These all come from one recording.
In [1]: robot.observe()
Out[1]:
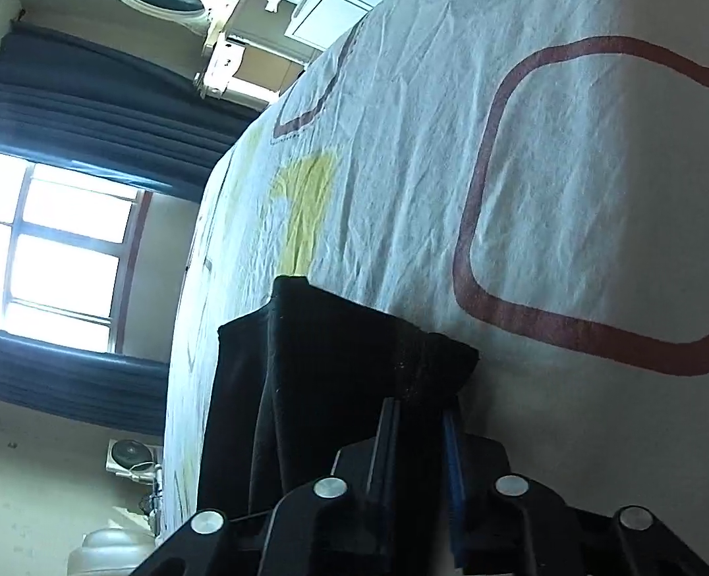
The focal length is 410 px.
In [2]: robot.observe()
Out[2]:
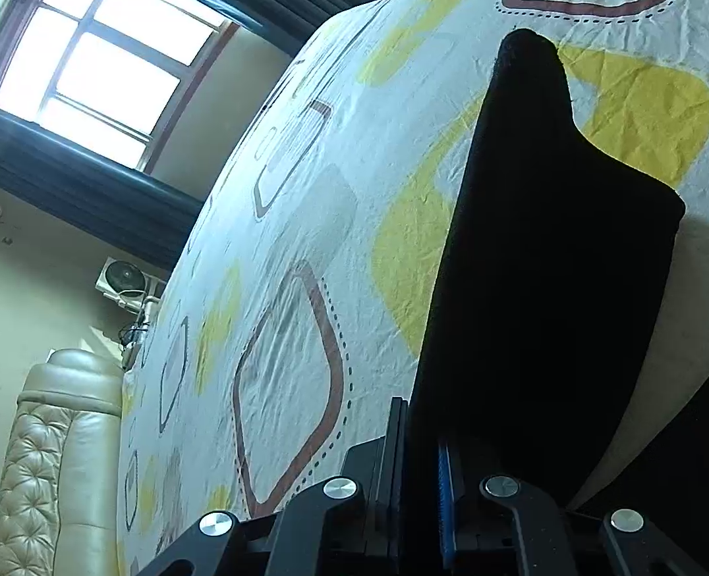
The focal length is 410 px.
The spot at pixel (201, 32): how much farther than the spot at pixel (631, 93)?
224.7 centimeters

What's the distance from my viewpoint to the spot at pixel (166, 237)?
287.7 centimeters

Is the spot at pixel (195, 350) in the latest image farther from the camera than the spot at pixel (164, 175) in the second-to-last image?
no

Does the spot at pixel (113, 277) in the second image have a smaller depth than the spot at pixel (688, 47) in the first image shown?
no

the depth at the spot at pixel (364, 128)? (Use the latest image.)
48.2 centimeters

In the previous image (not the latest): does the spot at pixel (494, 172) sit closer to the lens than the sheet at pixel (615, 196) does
no

